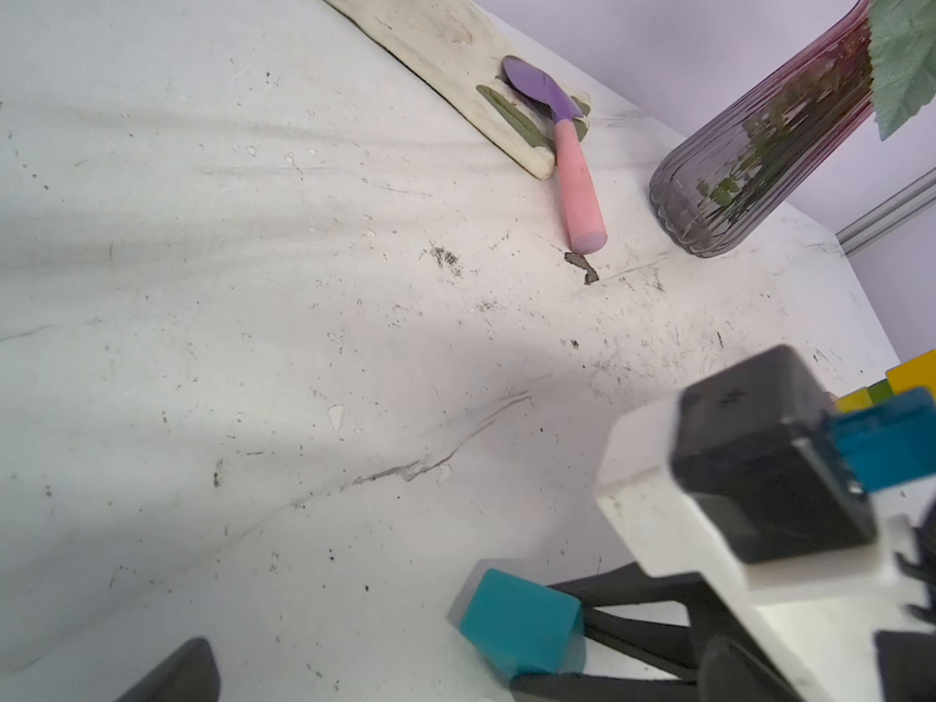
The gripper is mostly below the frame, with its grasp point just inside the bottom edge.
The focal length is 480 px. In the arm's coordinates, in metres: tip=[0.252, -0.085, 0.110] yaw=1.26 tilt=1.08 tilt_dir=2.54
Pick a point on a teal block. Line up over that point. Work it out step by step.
Teal block: pixel (521, 621)
Going straight down, the gripper lands at: (324, 689)
Error right in the image ≈ 0.066 m
Error up in the image ≈ 0.020 m
Image right, in the arm's axes = (cos(yaw), sin(yaw)) = (cos(1.26), sin(1.26)) = (0.306, 0.952)
Image up, in the arm's axes = (-sin(yaw), cos(yaw)) = (-0.952, 0.306)
Move = error right * image right + error up * image up = 0.066 * (0.306, 0.952) + 0.020 * (-0.952, 0.306) = (0.001, 0.069) m
New position = tip + move = (0.252, -0.085) + (0.001, 0.069) = (0.253, -0.016) m
Distance to move = sqrt(0.001^2 + 0.069^2) = 0.069 m
Lined up to begin with (within 0.02 m)? 0.069 >= 0.02, so no
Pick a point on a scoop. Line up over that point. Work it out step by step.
Scoop: pixel (583, 219)
Going straight down, the gripper lands at: (324, 689)
Error right in the image ≈ 0.139 m
Error up in the image ≈ 0.273 m
Image right, in the arm's axes = (cos(yaw), sin(yaw)) = (cos(1.26), sin(1.26)) = (0.306, 0.952)
Image up, in the arm's axes = (-sin(yaw), cos(yaw)) = (-0.952, 0.306)
Move = error right * image right + error up * image up = 0.139 * (0.306, 0.952) + 0.273 * (-0.952, 0.306) = (-0.217, 0.216) m
New position = tip + move = (0.252, -0.085) + (-0.217, 0.216) = (0.035, 0.131) m
Distance to move = sqrt((-0.217)^2 + 0.216^2) = 0.306 m
Lined up to begin with (within 0.02 m)? 0.306 >= 0.02, so no
